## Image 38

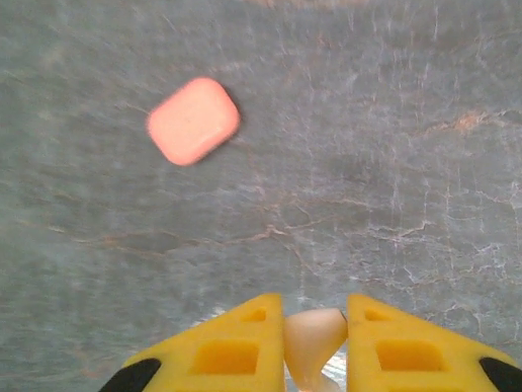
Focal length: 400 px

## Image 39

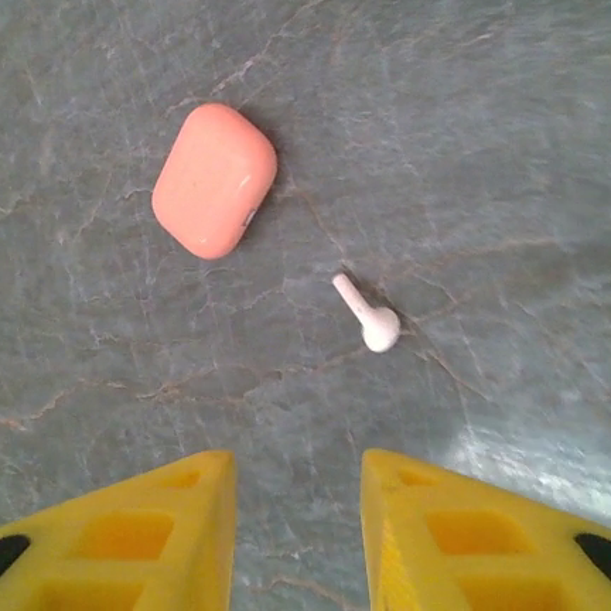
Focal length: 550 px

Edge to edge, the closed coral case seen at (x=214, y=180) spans 4 centimetres.
